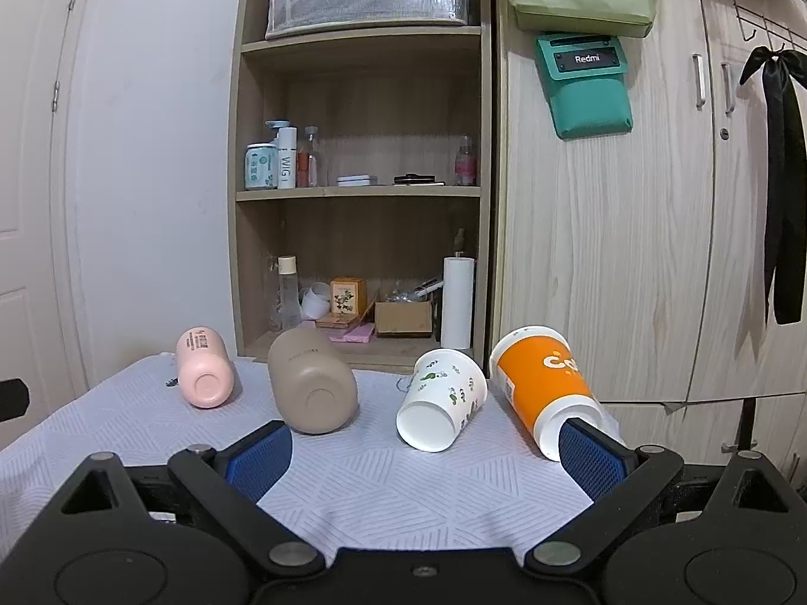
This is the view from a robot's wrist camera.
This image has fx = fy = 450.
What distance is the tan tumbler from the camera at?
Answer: Approximately 0.370 meters.
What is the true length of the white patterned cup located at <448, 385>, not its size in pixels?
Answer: Roughly 0.097 meters.
